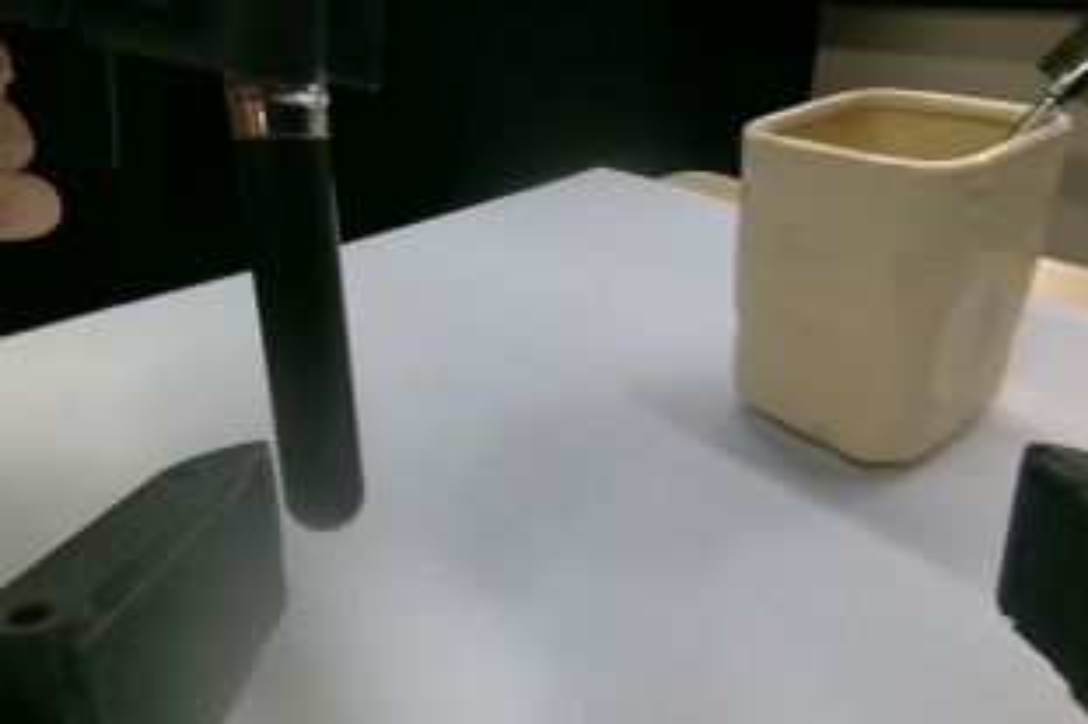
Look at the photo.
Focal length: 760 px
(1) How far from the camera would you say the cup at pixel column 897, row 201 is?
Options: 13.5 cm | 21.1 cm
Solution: 21.1 cm
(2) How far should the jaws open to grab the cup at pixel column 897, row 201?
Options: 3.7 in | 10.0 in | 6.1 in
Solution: 3.7 in
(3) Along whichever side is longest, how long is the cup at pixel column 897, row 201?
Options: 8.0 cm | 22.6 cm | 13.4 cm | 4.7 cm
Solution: 13.4 cm
